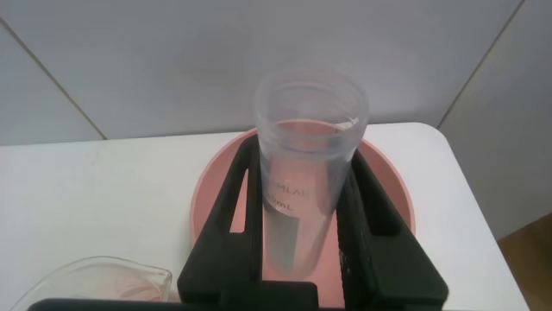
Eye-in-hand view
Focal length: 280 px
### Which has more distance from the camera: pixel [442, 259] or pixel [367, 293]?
pixel [442, 259]

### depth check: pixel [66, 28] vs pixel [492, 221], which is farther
pixel [492, 221]

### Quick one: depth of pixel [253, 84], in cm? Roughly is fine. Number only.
27

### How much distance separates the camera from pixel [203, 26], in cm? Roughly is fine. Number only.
22

